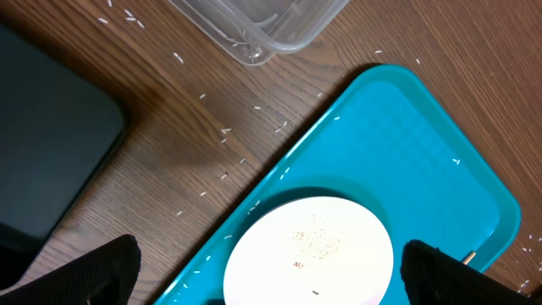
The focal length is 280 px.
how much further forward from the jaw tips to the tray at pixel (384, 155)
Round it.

19 centimeters along the approach axis.

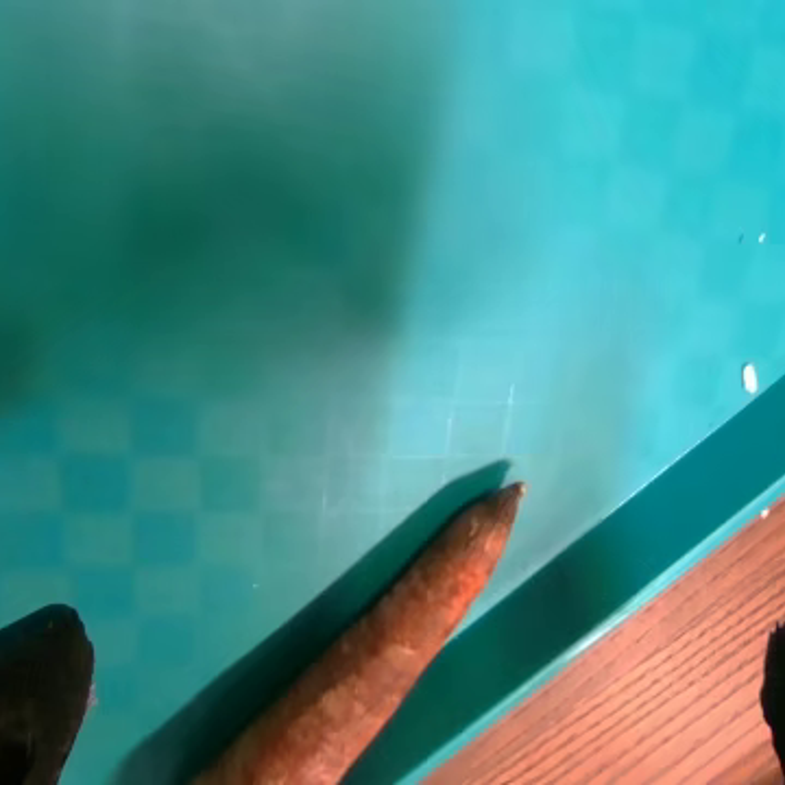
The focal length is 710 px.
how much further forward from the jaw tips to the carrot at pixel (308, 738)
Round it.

3 centimeters along the approach axis.

